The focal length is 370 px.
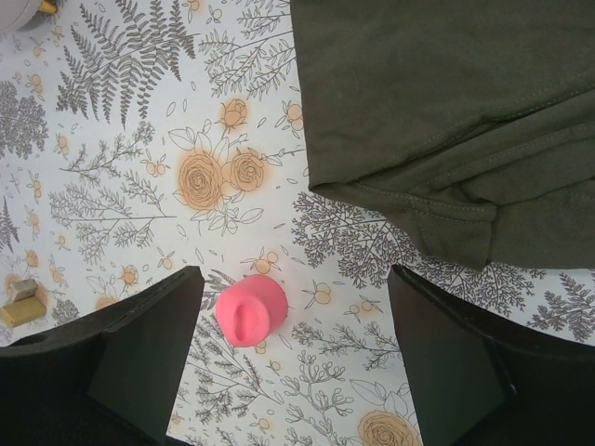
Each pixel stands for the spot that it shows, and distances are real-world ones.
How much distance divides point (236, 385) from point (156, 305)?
215 mm

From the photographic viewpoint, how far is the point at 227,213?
26.3cm

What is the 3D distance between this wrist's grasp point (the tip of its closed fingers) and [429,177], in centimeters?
8.5

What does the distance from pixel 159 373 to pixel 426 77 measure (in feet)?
0.562

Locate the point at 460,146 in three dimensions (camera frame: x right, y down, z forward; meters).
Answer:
(0.076, -0.038, 0.169)

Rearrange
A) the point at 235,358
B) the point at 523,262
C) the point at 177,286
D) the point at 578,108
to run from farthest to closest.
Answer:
the point at 235,358 → the point at 523,262 → the point at 578,108 → the point at 177,286

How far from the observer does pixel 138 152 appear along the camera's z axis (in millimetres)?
287

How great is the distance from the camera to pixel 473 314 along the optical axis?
0.092 m

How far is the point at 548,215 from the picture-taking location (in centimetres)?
16.9

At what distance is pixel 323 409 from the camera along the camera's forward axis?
260mm

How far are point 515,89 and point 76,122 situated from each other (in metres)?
0.324

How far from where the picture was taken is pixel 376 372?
9.37 inches

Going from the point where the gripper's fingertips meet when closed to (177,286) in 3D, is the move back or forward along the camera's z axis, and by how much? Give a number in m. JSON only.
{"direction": "back", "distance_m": 0.031}

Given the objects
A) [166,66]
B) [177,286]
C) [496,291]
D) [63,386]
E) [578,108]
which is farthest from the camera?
[166,66]

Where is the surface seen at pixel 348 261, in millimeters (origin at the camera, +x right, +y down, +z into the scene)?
(32, 22, 232)

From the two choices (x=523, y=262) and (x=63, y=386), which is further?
(x=523, y=262)

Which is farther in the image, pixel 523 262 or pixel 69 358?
pixel 523 262

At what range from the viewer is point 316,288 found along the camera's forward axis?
245 millimetres

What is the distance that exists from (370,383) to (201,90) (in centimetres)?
23.0

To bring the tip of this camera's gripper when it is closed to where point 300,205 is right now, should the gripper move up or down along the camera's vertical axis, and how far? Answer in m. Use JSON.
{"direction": "up", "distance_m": 0.033}

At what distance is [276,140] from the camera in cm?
23.7

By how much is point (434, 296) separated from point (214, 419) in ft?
0.891

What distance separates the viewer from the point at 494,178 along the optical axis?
0.565 ft

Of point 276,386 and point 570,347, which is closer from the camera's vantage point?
point 570,347

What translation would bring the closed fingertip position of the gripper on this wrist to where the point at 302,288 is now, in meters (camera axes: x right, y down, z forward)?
(0.005, 0.023, 0.100)

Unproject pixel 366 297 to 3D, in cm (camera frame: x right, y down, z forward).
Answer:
(4.4, 4.5, 23.1)

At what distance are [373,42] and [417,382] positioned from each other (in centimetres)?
16.0
